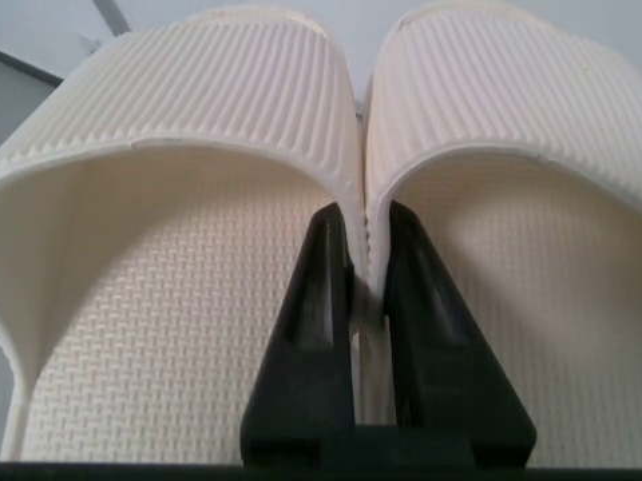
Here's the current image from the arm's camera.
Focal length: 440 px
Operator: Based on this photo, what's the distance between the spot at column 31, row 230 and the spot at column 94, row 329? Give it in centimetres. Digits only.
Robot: 5.0
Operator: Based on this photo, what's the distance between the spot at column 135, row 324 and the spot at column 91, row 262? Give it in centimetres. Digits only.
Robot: 4.4
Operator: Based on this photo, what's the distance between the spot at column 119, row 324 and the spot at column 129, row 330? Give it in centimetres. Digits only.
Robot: 0.8
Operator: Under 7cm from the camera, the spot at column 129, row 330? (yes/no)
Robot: no
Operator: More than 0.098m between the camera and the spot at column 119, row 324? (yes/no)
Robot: yes
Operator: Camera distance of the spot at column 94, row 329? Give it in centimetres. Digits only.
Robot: 18.6
